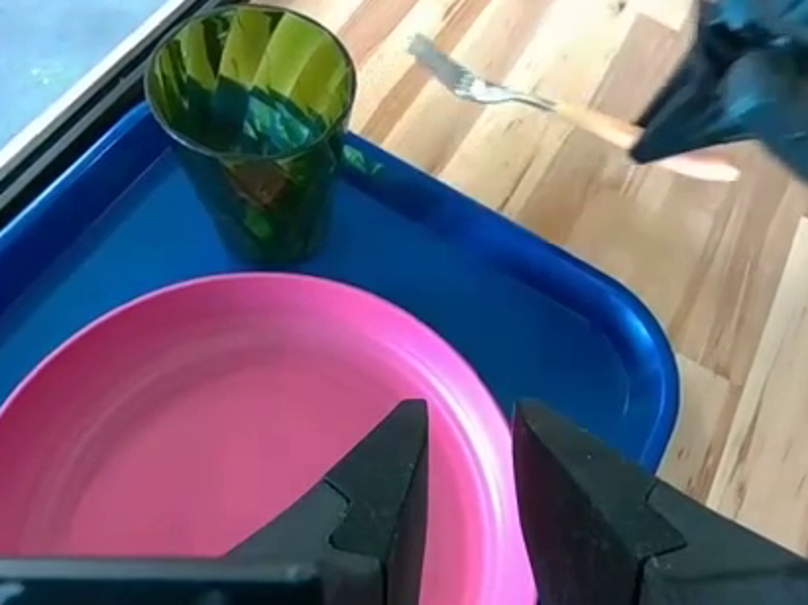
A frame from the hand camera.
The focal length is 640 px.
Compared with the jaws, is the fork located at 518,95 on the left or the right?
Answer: right
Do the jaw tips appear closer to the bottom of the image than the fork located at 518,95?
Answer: yes
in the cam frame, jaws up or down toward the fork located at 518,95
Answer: up
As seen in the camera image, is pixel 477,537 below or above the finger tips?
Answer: below
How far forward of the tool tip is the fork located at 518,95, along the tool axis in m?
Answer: 0.375
